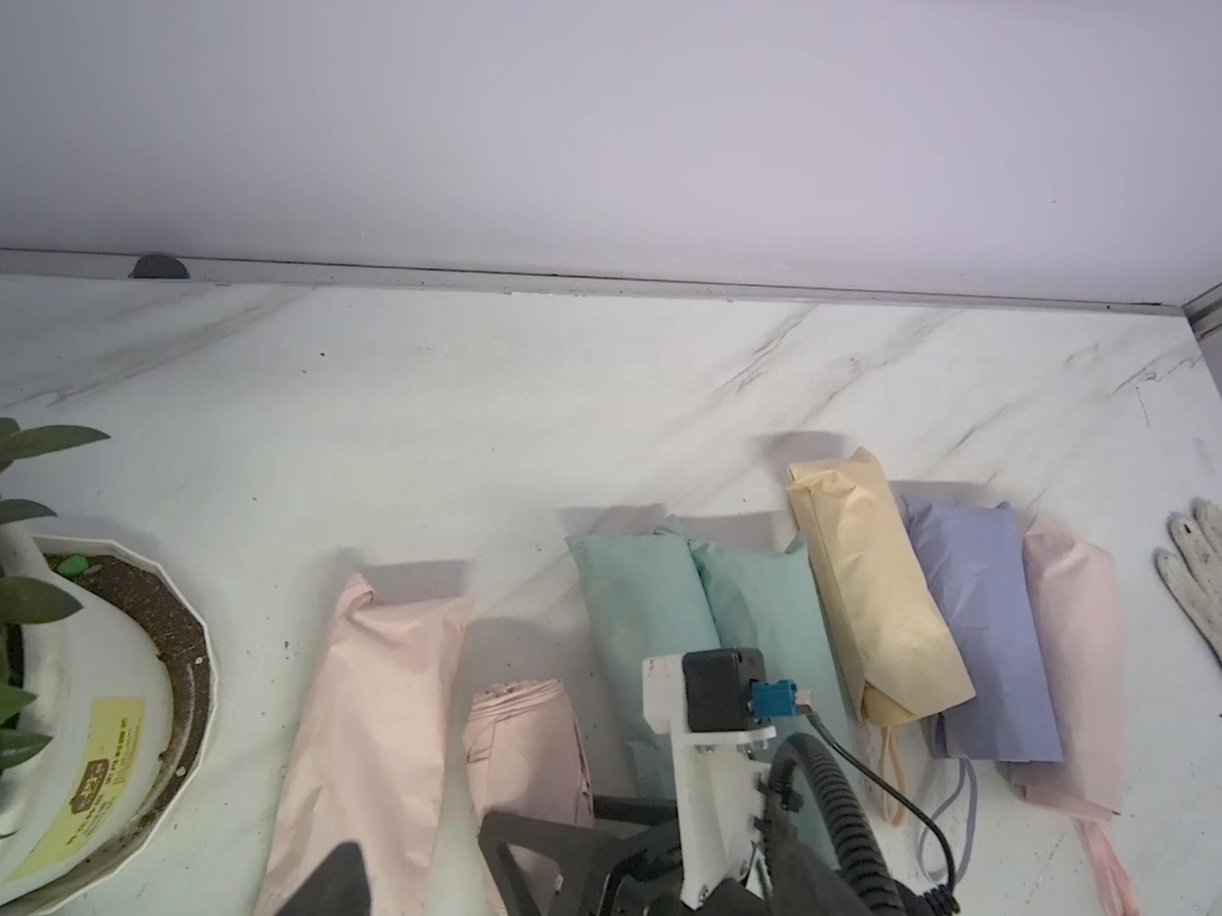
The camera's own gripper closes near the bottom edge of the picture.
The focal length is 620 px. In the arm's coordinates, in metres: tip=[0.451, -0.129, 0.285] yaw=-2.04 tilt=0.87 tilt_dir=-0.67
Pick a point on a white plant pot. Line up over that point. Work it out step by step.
White plant pot: at (101, 673)
Going straight down, the gripper lands at: (474, 818)
Offset right in the image ≈ -0.152 m
Offset up in the image ≈ 0.053 m
Image right, in the arm's axes = (cos(yaw), sin(yaw)) = (cos(-2.04), sin(-2.04)) = (-0.452, -0.892)
Image up, in the arm's axes = (-sin(yaw), cos(yaw)) = (0.892, -0.452)
Move = offset right · image right + offset up · image up = -0.152 · (-0.452, -0.892) + 0.053 · (0.892, -0.452) = (0.116, 0.112) m
Goal = tip + move = (0.451, -0.129) + (0.116, 0.112) = (0.567, -0.017) m
Distance to move = √(0.116² + 0.112²) = 0.161 m
Lined up to begin with (within 0.02 m)? 0.161 ≥ 0.02, so no
